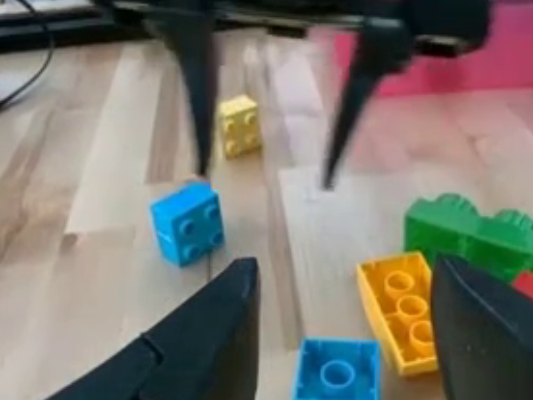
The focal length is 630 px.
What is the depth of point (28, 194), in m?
0.404
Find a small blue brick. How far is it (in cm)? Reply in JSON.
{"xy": [186, 221], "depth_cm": 32.6}
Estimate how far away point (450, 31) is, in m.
0.276
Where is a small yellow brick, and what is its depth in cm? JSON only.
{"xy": [240, 124], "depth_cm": 42.3}
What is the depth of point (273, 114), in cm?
47.6
